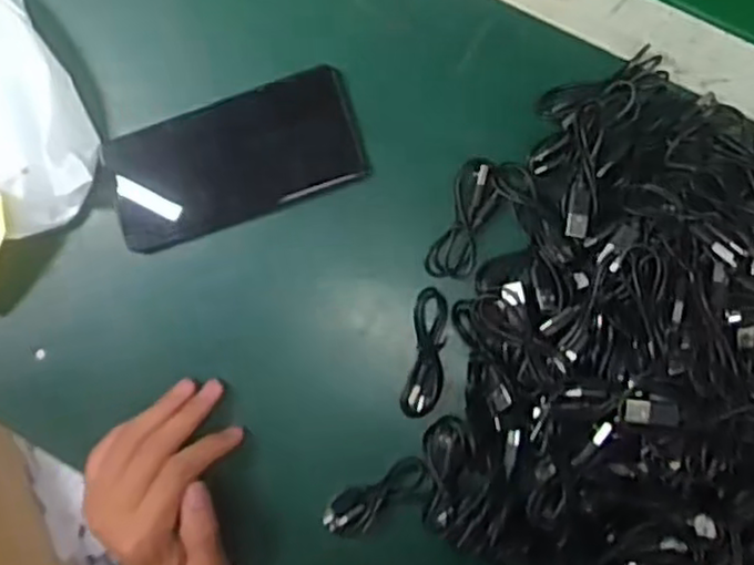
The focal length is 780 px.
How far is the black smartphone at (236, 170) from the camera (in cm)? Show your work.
Edges: (115, 202), (354, 117)
Physical span parallel to the image plane ≈ 16.1 cm
Span in the image = √((354 − 115)² + (202 − 117)²) = 254 px
Distance from the camera = focal length × physical span / span in the image = 780 × 16.1 / 254 = 49.4 cm
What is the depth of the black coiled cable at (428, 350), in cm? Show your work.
Edges: (436, 288), (416, 418)
Physical span parallel to the image plane ≈ 8.2 cm
Span in the image = √((436 − 416)² + (418 − 288)²) = 132 px
Distance from the camera = focal length × physical span / span in the image = 780 × 8.2 / 132 = 48.5 cm
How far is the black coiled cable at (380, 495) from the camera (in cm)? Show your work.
Edges: (323, 525), (429, 473)
Physical span parallel to the image plane ≈ 7.4 cm
Span in the image = √((429 − 323)² + (525 − 473)²) = 118 px
Distance from the camera = focal length × physical span / span in the image = 780 × 7.4 / 118 = 48.9 cm
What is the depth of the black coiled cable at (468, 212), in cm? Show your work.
Edges: (488, 159), (443, 277)
Physical span parallel to the image plane ≈ 7.8 cm
Span in the image = √((488 − 443)² + (277 − 159)²) = 126 px
Distance from the camera = focal length × physical span / span in the image = 780 × 7.8 / 126 = 48.3 cm
